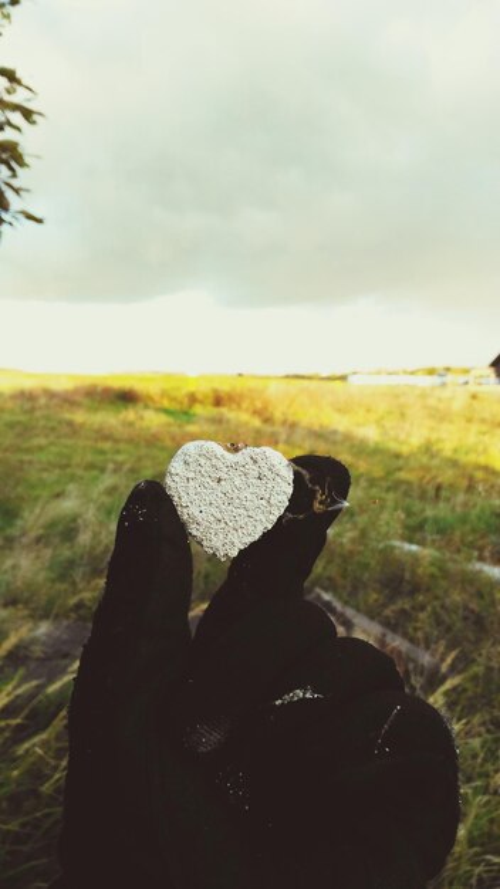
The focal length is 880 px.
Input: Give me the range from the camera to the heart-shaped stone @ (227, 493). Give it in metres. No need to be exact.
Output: 0.24 m
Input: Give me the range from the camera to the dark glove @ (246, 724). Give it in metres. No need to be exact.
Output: 0.23 m
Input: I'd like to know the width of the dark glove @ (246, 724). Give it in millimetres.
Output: 113 mm
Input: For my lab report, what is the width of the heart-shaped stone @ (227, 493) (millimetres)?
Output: 33 mm
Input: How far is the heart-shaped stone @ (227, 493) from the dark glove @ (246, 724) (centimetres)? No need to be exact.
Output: 6 cm
